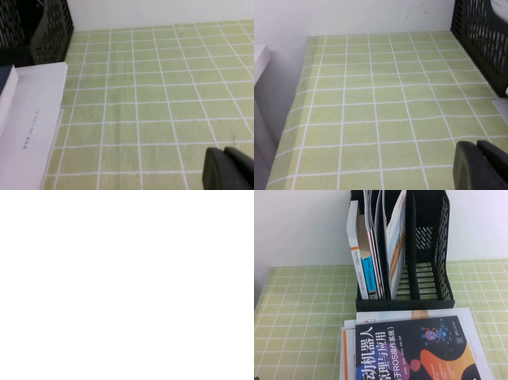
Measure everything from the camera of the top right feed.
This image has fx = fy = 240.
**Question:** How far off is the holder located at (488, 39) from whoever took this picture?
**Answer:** 411 millimeters

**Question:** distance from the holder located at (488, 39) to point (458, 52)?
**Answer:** 86 millimeters

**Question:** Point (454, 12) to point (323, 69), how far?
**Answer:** 318 millimeters

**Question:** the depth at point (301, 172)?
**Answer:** 269 millimeters

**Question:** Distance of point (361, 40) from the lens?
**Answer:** 540 millimeters

